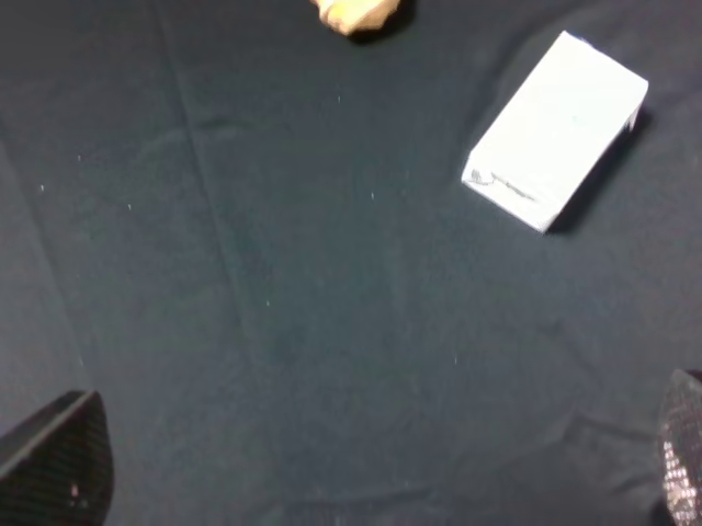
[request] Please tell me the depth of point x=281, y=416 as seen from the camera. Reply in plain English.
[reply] The distance between the lens and point x=281, y=416 is 38.9 centimeters.
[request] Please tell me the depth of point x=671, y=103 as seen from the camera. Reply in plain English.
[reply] The distance between the lens and point x=671, y=103 is 43.9 centimeters.
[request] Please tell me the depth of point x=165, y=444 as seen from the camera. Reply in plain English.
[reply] The distance between the lens and point x=165, y=444 is 38.5 centimeters.
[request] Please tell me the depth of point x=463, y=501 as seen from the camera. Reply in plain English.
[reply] The distance between the lens and point x=463, y=501 is 37.7 centimeters.
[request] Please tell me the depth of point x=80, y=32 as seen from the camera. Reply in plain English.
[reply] The distance between the lens and point x=80, y=32 is 45.2 centimeters.
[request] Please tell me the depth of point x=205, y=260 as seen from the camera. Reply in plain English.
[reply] The distance between the lens and point x=205, y=260 is 41.2 centimeters.
